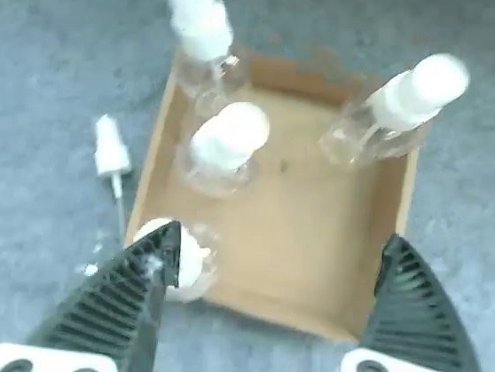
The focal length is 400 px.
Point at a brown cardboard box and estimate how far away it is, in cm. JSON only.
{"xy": [304, 233], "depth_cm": 26.7}
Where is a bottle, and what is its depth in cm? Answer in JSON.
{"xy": [381, 127], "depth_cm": 18.0}
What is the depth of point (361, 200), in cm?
26.7
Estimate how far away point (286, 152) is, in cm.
27.5
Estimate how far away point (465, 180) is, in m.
0.266
